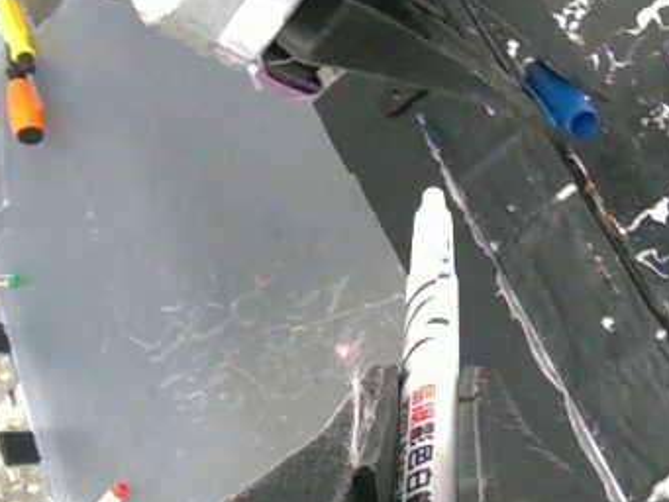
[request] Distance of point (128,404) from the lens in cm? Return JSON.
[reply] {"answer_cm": 67.5}
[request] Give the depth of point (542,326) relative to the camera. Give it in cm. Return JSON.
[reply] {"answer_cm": 45.8}
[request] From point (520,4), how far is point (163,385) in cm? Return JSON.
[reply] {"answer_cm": 47.1}
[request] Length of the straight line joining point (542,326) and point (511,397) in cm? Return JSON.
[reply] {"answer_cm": 4.3}
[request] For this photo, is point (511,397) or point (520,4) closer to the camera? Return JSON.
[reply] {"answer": "point (520,4)"}
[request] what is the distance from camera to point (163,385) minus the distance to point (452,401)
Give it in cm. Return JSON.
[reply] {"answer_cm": 53.2}
